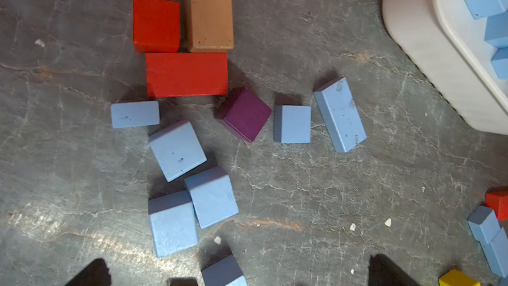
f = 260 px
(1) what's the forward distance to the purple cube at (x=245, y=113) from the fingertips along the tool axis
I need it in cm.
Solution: around 11.3 cm
